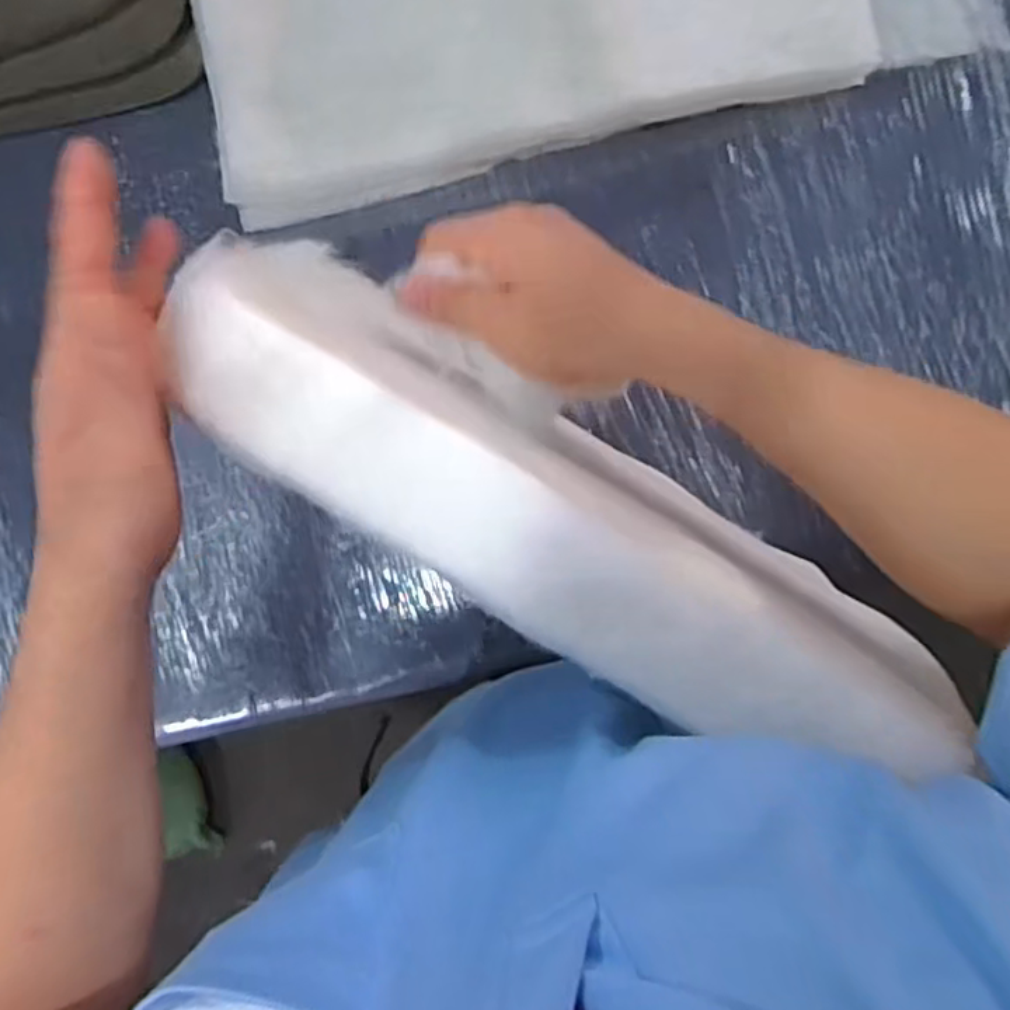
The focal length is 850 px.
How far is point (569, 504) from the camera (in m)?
0.35
